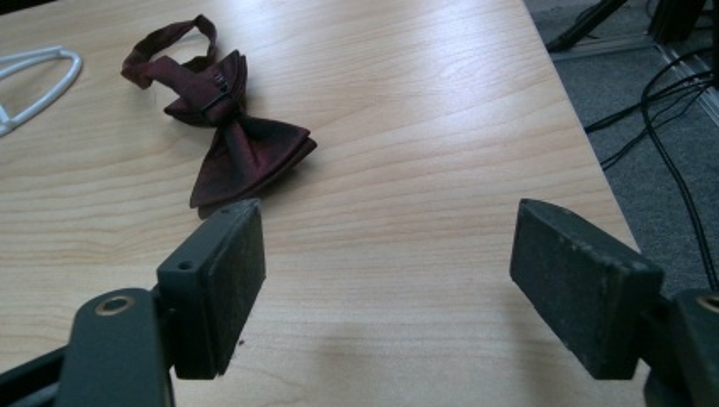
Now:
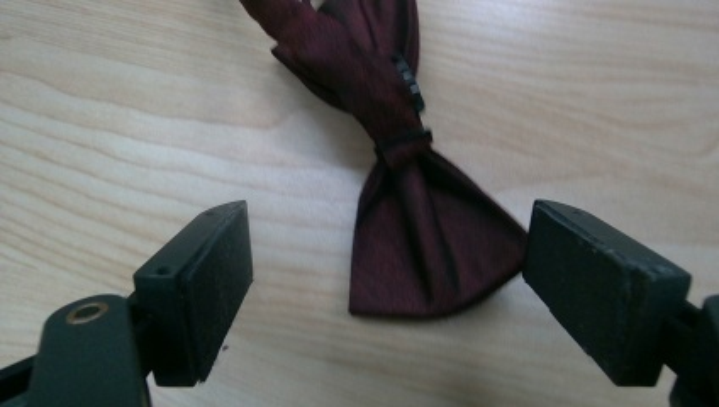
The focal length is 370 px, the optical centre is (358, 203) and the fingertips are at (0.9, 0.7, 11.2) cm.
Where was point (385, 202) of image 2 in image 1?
[220, 153]
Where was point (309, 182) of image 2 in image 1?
[185, 169]
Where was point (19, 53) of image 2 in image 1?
[16, 166]
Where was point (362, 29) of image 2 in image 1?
[209, 76]
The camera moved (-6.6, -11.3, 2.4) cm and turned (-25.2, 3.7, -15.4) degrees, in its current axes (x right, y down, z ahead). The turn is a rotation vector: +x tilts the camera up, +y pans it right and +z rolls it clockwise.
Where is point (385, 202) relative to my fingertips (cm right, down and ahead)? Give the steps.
Same point in image 1: (220, 153)
Lens distortion: small
Without the rotation = (220, 153) rotated by (25.2, -3.7, 15.4) degrees = (208, -90)
Shift in y = -90 - 202 = -292 px
Pixels from centre = -90 - 203 = -293 px
Depth = (focal length * move down - pixels from centre * move ahead) / shift = (370 * (-11.3) - (-293) * 2.4) / (-292) = (-4181 - (-703.2)) / (-292) = -3477.8 / (-292) = 11.9 cm
Right of the camera = (x - centre x) * depth / focal length = (385 - 358) * 11.9 / 370 = 0.9 cm
Down from the camera = (y - centre y) * depth / focal length = (202 - 203) * 11.9 / 370 = 0.0 cm
From the fingertips = (right, down, depth) - fingertips = (0.9, 0.0, 11.9) - (0.9, 0.7, 11.2) = (0.0, -0.7, 0.7) cm
Would closing now pinch that exact spot? maybe
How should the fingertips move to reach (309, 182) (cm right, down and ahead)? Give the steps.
Same point in image 1: (185, 169)
Lens distortion: small
Without the rotation = (185, 169) rotated by (25.2, -3.7, 15.4) degrees = (162, -81)
Shift in y = -81 - 182 = -263 px
Pixels from centre = -81 - 203 = -284 px
Depth = (focal length * move down - pixels from centre * move ahead) / shift = (370 * (-11.3) - (-284) * 2.4) / (-263) = (-4181 - (-681.6)) / (-263) = -3499.4 / (-263) = 13.3 cm
Right of the camera = (x - centre x) * depth / focal length = (309 - 358) * 13.3 / 370 = -1.8 cm
Down from the camera = (y - centre y) * depth / focal length = (182 - 203) * 13.3 / 370 = -0.8 cm
From the fingertips = (right, down, depth) - fingertips = (-1.8, -0.8, 13.3) - (0.9, 0.7, 11.2) = (-2.7, -1.5, 2.1) cm
Would closing now pinch that exact spot? no
